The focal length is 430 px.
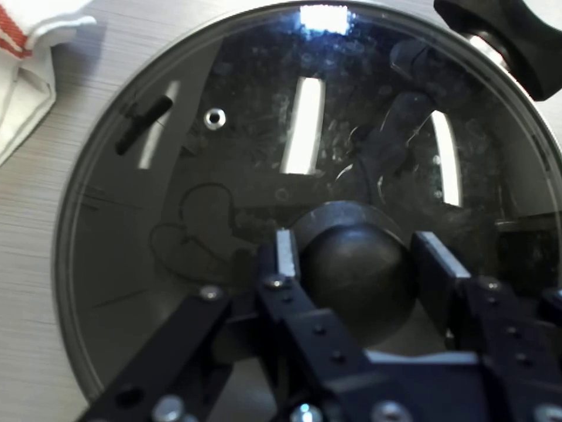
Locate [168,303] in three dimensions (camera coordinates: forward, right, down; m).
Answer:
(0.207, -0.054, 0.045)

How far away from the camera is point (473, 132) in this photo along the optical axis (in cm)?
21.7

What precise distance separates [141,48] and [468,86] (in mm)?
212

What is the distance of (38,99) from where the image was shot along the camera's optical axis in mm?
281

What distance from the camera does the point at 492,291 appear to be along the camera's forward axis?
0.403 feet

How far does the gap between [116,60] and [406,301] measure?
0.25 metres

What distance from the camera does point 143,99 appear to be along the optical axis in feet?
0.67

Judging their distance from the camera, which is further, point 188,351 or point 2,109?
point 2,109

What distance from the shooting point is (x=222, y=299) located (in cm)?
11.4

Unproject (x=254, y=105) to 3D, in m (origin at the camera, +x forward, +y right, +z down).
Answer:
(0.202, -0.013, -0.050)

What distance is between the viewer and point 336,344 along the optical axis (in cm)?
9.2

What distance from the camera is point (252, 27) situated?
0.671 ft

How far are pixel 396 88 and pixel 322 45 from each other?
0.04 meters

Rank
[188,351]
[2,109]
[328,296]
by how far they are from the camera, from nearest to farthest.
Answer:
[188,351] < [328,296] < [2,109]

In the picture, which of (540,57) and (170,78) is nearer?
(170,78)

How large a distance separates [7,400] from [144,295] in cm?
16.5

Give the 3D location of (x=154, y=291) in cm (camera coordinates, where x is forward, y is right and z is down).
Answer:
(20.8, -6.2, 3.9)

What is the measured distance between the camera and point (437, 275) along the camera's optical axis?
5.71 inches

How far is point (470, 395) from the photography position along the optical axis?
0.09 metres

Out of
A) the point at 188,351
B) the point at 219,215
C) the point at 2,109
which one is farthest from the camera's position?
the point at 2,109

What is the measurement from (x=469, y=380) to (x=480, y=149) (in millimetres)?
154

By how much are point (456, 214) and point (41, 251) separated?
10.29 inches

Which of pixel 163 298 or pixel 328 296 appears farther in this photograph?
pixel 163 298
